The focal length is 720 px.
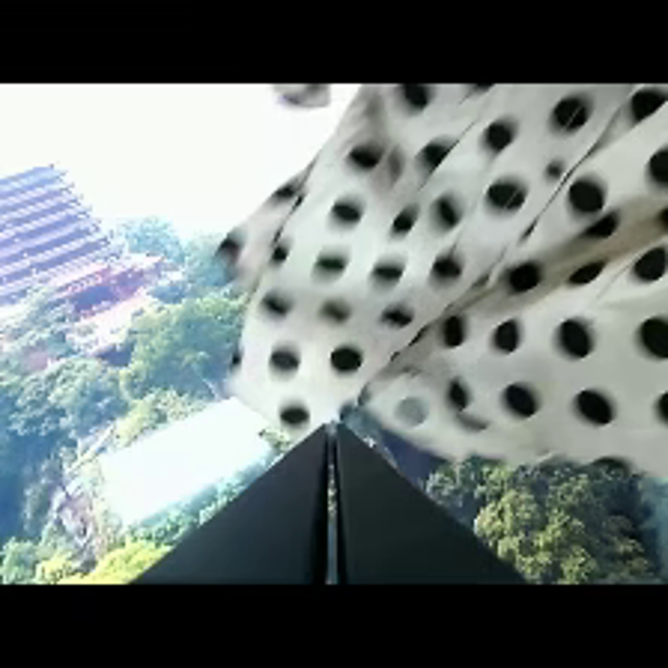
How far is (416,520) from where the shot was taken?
125 millimetres
